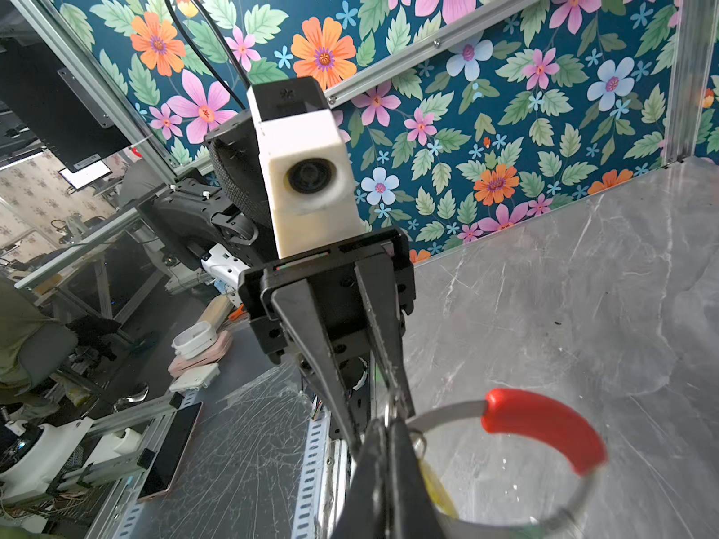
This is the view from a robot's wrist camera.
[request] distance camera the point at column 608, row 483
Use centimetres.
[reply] It's 31.1 centimetres away.
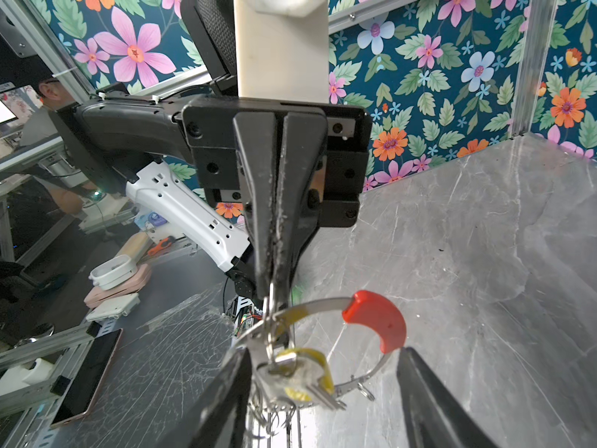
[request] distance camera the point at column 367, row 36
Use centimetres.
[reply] It's 55.3 centimetres away.
